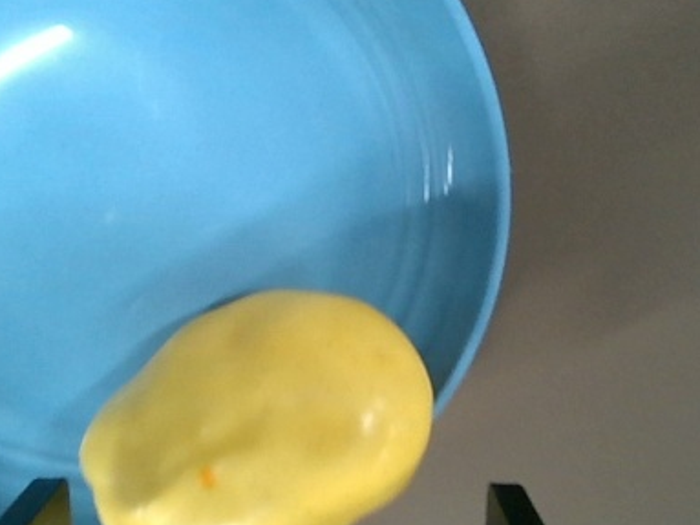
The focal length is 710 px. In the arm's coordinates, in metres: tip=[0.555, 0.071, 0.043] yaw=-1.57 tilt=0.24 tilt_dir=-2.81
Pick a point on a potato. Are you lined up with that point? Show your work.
Potato: at (265, 438)
Going straight down, the gripper lands at: (285, 498)
Error right in the image: about -0.004 m
Error up in the image: about 0.015 m
Image right, in the arm's axes = (cos(yaw), sin(yaw)) = (cos(-1.57), sin(-1.57)) = (0.001, -1.000)
Image up, in the arm's axes = (-sin(yaw), cos(yaw)) = (1.000, 0.001)
Move = error right * image right + error up * image up = -0.004 * (0.001, -1.000) + 0.015 * (1.000, 0.001) = (0.015, 0.004) m
New position = tip + move = (0.555, 0.071) + (0.015, 0.004) = (0.570, 0.075) m
Distance to move = sqrt(0.015^2 + 0.004^2) = 0.016 m
Lined up (within 0.02 m)? 0.016 < 0.02, so yes
